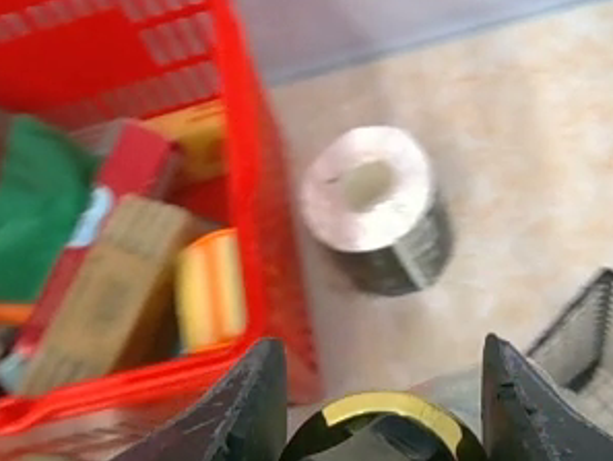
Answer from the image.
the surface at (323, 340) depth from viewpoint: 66.1 cm
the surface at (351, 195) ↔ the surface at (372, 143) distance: 4.3 cm
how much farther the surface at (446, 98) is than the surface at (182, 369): 29.6 cm
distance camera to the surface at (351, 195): 58.5 cm
